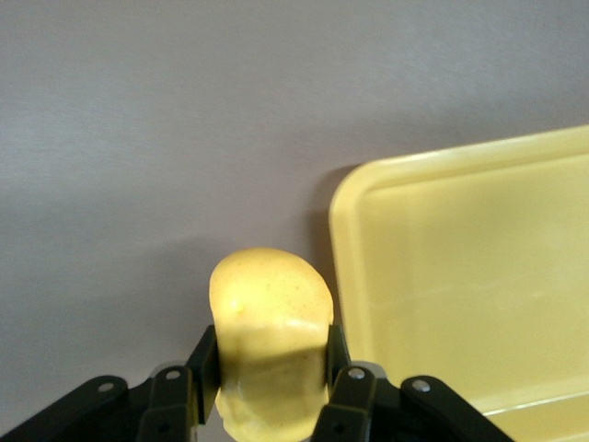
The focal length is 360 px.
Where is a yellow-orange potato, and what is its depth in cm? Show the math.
Location: (271, 318)
Opposite edges: (217, 344), (327, 344)
Apparent span = 327 − 217 = 110 px
Actual span ≈ 4.3 cm
Depth = focal length × actual span / apparent span = 360 × 4.3 / 110 = 14.1 cm
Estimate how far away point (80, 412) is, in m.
0.096
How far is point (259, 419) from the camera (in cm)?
13.6
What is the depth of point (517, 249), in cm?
26.4
